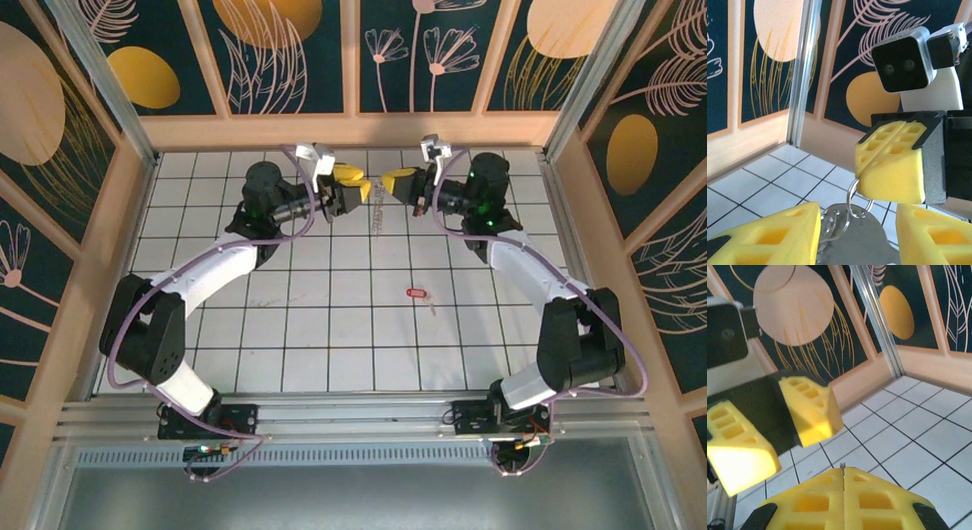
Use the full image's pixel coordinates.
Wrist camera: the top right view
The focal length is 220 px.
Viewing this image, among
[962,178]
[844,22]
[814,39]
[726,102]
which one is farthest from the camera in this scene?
[814,39]

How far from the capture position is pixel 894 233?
502mm

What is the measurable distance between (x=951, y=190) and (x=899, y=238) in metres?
0.097

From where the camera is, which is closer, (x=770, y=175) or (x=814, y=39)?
(x=770, y=175)

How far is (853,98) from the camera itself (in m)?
0.719

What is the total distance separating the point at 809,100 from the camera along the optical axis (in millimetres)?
788

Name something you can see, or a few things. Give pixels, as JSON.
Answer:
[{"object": "keyring", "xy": [857, 200]}]

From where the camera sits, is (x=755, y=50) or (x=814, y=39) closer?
(x=755, y=50)

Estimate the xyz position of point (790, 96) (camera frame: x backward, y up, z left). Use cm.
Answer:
(-76.9, 12.3, 16.8)

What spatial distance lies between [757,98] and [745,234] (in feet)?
1.996

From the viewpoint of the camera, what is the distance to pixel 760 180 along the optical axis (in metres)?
0.583

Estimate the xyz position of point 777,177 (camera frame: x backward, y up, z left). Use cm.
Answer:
(-60.6, -12.3, 16.7)

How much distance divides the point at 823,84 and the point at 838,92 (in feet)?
0.196

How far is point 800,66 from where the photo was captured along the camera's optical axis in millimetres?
731

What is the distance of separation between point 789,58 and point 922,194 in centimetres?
65.9

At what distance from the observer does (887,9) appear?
0.595 metres

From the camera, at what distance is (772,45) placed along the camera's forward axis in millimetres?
606

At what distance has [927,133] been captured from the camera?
0.438 feet
